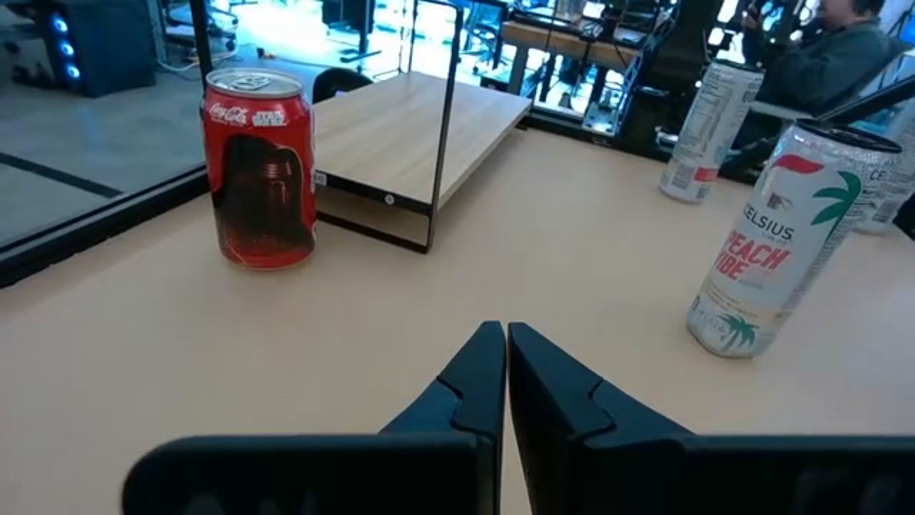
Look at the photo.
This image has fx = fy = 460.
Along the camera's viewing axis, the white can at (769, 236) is 0.27 meters out.
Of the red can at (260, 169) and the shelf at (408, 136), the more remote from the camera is the shelf.
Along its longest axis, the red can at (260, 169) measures 0.13 meters.
